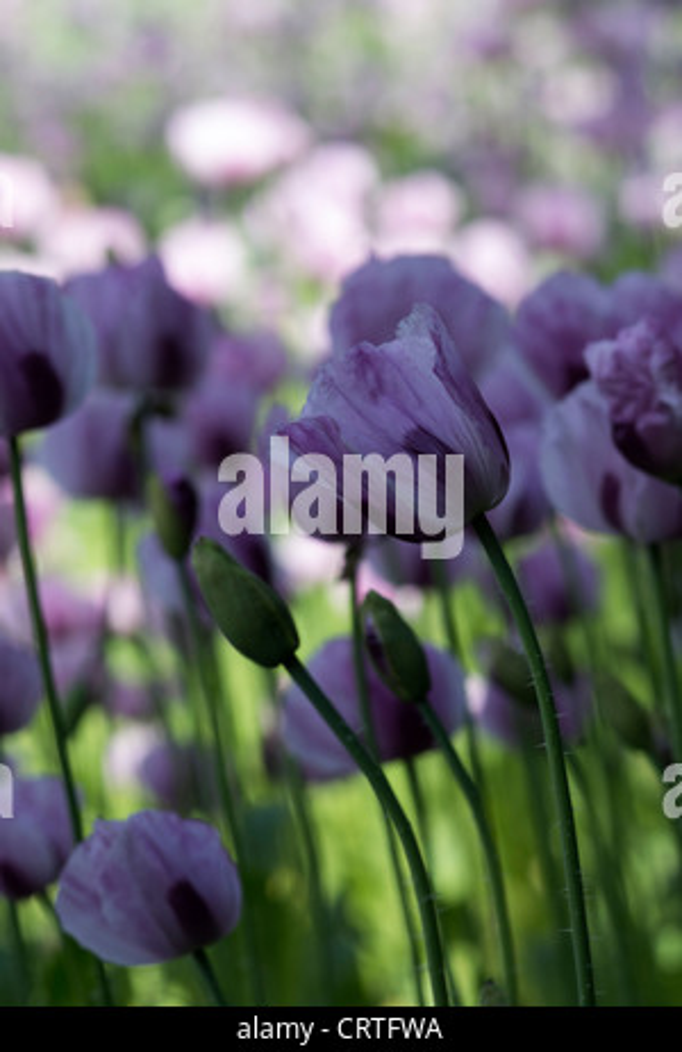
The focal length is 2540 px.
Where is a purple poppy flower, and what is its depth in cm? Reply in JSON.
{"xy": [408, 414], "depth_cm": 55.0}
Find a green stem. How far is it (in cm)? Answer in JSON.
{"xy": [555, 757], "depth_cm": 54.5}
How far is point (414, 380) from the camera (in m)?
0.550
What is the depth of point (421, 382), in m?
0.549
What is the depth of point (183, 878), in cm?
62.8
